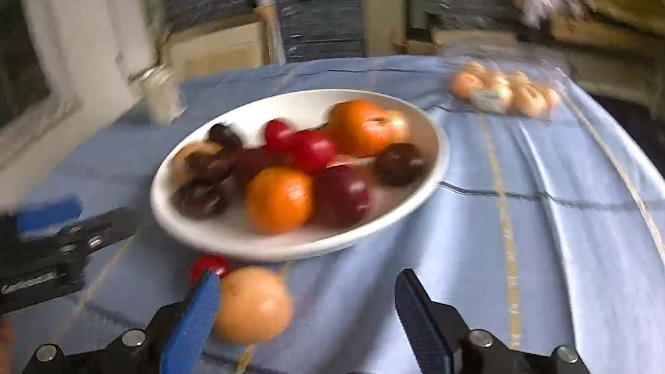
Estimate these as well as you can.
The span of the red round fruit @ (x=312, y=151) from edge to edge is 2.9 cm.
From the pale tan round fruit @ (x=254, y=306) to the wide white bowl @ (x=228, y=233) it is 8.9 cm.
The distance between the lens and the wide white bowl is 23.5 cm.
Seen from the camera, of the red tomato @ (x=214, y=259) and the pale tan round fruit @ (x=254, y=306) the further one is the red tomato.
